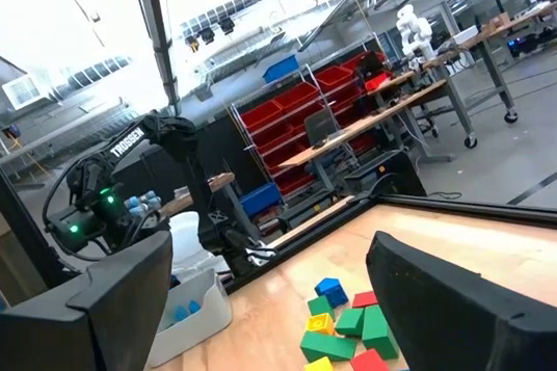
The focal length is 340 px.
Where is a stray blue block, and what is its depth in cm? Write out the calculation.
Pixel: (328, 288)
Opposite edges: (323, 279), (337, 305)
Apparent span = sqrt((337 - 323)^2 + (305 - 279)^2) = 30 px
True span ≈ 4.3 cm
Distance from the camera = focal length * true span / apparent span = 340 * 4.3 / 30 = 48.7 cm
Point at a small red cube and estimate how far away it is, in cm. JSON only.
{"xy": [366, 298], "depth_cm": 45.6}
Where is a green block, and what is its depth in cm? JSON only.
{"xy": [321, 345], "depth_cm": 41.9}
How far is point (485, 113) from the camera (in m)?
4.177
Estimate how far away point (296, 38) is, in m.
4.966
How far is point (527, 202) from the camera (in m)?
2.037
